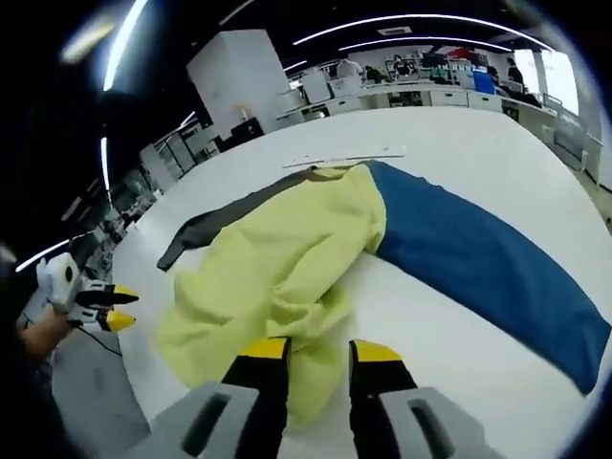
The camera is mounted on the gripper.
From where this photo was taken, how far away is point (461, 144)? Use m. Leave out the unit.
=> 0.305
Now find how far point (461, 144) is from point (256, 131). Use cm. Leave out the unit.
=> 249.1
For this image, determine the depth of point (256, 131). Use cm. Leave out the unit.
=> 218.1
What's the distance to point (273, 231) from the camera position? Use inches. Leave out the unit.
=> 10.0
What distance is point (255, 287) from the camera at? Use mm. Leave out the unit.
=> 204
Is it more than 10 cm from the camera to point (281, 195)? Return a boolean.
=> true
